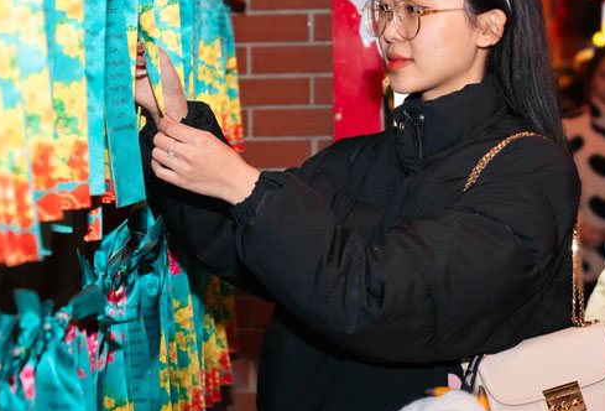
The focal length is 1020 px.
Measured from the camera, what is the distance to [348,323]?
1.46 m

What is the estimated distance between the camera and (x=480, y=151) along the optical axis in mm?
1770

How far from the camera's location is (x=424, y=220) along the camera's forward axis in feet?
5.18

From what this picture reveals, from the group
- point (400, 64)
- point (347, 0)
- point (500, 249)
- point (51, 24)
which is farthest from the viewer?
point (347, 0)

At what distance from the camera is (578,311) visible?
2145 millimetres

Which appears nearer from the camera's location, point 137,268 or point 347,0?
point 137,268

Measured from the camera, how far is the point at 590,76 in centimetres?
485

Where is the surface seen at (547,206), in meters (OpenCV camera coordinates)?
(0.40, 0.00, 1.67)

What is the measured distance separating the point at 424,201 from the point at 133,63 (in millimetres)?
552

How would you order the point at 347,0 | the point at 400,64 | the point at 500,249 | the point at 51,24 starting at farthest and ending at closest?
the point at 347,0 > the point at 400,64 > the point at 500,249 > the point at 51,24

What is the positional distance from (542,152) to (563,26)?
18372 millimetres

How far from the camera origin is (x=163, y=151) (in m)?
1.57

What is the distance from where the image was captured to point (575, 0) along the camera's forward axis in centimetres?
1921

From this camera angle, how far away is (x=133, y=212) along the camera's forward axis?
185 centimetres

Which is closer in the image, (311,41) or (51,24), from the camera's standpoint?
(51,24)

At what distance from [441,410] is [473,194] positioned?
0.36 metres

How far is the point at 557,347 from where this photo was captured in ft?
5.89

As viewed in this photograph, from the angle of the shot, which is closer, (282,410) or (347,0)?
(282,410)

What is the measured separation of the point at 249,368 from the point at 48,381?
1.90 metres

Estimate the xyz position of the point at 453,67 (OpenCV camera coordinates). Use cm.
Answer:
(27, -25, 183)

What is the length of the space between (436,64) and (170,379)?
0.83 m

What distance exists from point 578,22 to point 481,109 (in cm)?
1822

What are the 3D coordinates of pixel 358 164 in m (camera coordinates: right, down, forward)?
(0.11, -0.08, 2.01)
